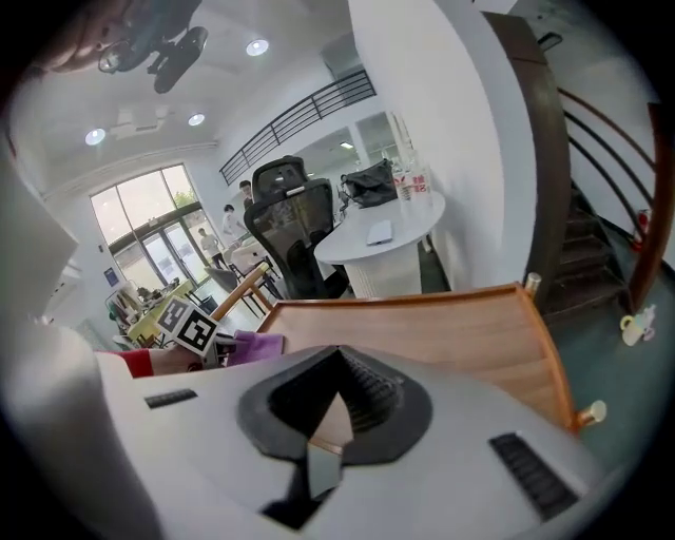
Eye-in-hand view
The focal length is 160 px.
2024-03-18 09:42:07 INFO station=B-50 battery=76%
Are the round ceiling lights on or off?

The round ceiling lights are on.

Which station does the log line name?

The log line names station B-50.

please estimate depth for point (278, 199)
In centimetres, please. Roughly is fine. Number only.

61

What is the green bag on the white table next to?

The bag on the white table is black, not green, and it is next to some clear bottles with red markings.

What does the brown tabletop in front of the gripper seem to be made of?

It seems to be made of wood.

I need the actual distance from point (355, 267) to the cloth at (253, 347), not the on-screen one. In centimetres, please. Roughly is fine. Number only.

35

